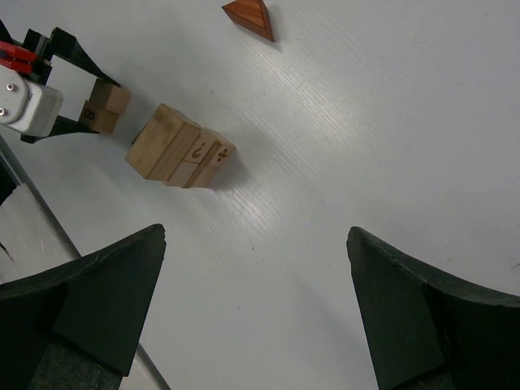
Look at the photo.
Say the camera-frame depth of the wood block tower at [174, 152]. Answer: 271 millimetres.
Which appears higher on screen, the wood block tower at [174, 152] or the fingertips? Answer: The wood block tower at [174, 152].
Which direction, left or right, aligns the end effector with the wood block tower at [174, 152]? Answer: Left.
